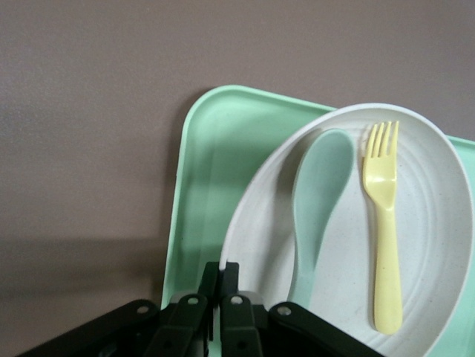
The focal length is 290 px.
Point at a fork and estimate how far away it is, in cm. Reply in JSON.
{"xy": [386, 223], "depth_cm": 19.4}
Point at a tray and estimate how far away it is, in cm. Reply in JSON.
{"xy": [208, 171], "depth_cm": 18.7}
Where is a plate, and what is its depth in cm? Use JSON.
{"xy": [434, 209], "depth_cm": 20.1}
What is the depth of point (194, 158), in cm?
18.2
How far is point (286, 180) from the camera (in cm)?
17.1
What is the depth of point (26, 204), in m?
0.16
